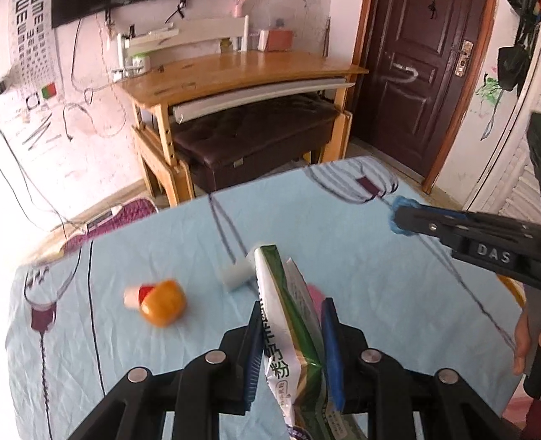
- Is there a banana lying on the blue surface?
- No, there isn't.
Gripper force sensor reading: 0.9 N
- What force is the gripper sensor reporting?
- The gripper sensor is reporting a force of 0.9 N.
- What depth would a depth sensor at the camera report for pixel (488, 361) in m? Round it.
- 0.15 meters
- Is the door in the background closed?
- Yes, it looks closed.
- How far away does pixel (290, 365) sit from the point where this was shot in m? Round it.
- 0.09 meters
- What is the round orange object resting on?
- The light blue surface.
